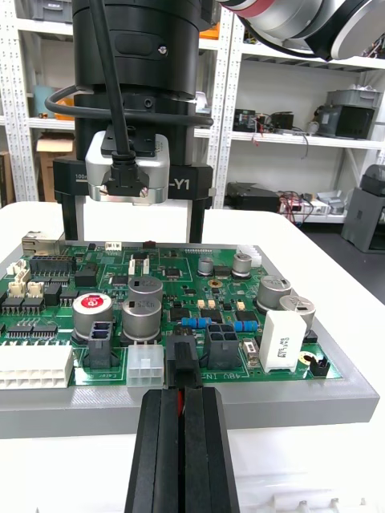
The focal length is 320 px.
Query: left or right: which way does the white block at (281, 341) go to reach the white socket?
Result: left
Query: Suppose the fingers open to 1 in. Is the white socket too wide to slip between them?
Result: no
